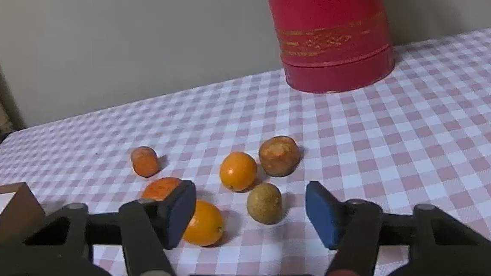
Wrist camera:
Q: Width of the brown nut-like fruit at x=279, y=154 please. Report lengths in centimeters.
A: 3.5 cm
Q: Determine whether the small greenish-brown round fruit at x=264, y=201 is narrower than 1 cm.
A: no
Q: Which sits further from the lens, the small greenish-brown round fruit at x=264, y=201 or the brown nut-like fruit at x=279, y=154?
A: the brown nut-like fruit
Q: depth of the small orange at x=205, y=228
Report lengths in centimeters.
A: 20.0 cm
